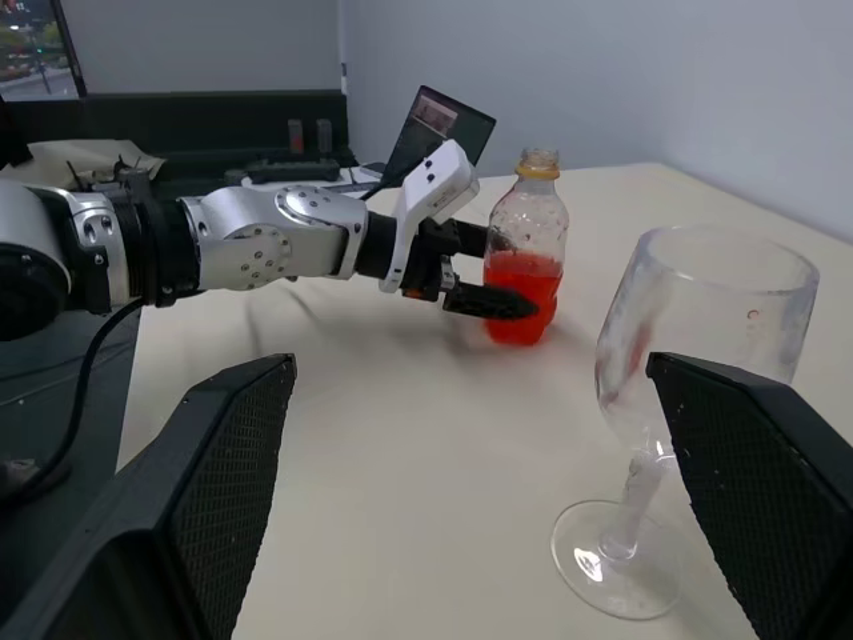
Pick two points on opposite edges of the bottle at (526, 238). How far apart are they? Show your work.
True size ~ 15.0 cm
Opposite edges: (513, 343), (538, 149)
Size in pixels = sqrt((538 - 513)**2 + (343 - 149)**2) = 196 px
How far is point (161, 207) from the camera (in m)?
0.313
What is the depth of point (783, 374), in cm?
18.0
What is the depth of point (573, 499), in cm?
30.5
